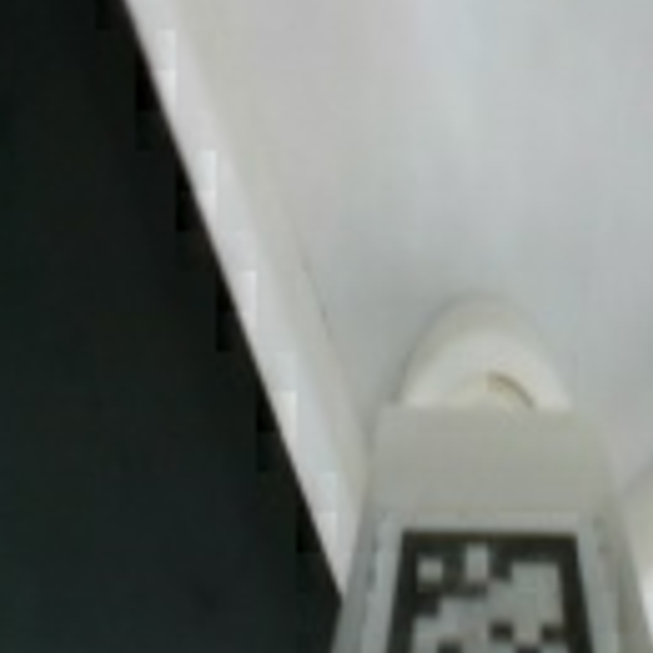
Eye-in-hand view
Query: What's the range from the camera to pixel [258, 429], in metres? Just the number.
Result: 0.159
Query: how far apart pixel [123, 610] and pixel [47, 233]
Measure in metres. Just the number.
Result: 0.045
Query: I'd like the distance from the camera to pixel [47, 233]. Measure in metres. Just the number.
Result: 0.163
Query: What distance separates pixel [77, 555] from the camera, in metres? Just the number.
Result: 0.167
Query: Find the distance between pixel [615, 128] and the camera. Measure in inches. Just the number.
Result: 5.6
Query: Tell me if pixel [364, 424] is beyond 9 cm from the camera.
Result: Yep
